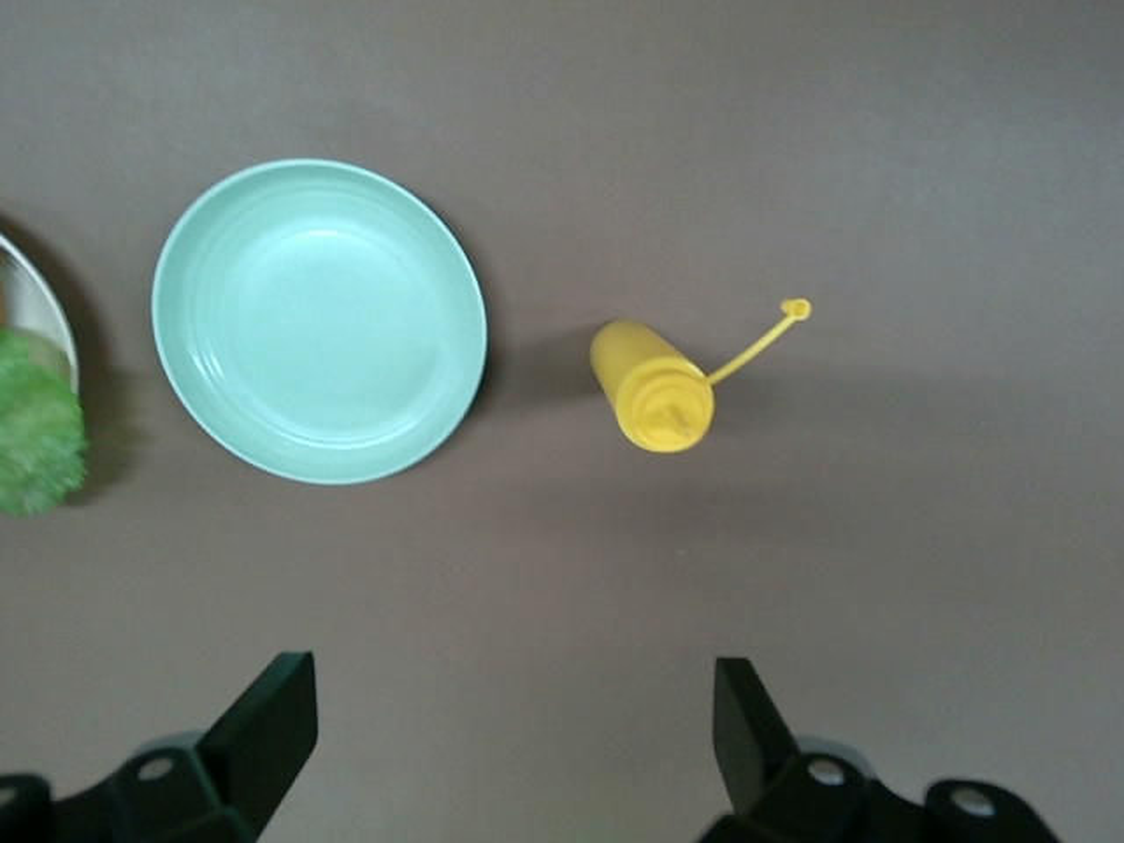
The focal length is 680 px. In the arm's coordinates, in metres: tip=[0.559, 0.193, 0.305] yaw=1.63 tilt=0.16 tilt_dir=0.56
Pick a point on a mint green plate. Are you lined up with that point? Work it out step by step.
Mint green plate: at (320, 320)
Where the gripper would land: (510, 398)
Gap right in the picture: about -0.120 m
Gap up in the picture: about 0.057 m
Picture right, in the arm's axes = (cos(yaw), sin(yaw)) = (cos(1.63), sin(1.63)) = (-0.059, 0.998)
Picture up, in the arm's axes = (-sin(yaw), cos(yaw)) = (-0.998, -0.059)
Move = gap right * picture right + gap up * picture up = -0.120 * (-0.059, 0.998) + 0.057 * (-0.998, -0.059) = (-0.050, -0.123) m
Target = tip + move = (0.559, 0.193) + (-0.050, -0.123) = (0.509, 0.070) m
Distance to move = sqrt((-0.050)^2 + (-0.123)^2) = 0.133 m
Lined up (within 0.02 m)? 0.133 >= 0.02, so no
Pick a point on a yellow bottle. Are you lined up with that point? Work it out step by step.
Yellow bottle: at (654, 383)
Where the gripper would land: (510, 398)
Gap right in the picture: about 0.066 m
Gap up in the picture: about 0.037 m
Picture right, in the arm's axes = (cos(yaw), sin(yaw)) = (cos(1.63), sin(1.63)) = (-0.059, 0.998)
Picture up, in the arm's axes = (-sin(yaw), cos(yaw)) = (-0.998, -0.059)
Move = gap right * picture right + gap up * picture up = 0.066 * (-0.059, 0.998) + 0.037 * (-0.998, -0.059) = (-0.041, 0.064) m
Target = tip + move = (0.559, 0.193) + (-0.041, 0.064) = (0.518, 0.257) m
Distance to move = sqrt((-0.041)^2 + 0.064^2) = 0.076 m
Lined up (within 0.02 m)? 0.076 >= 0.02, so no
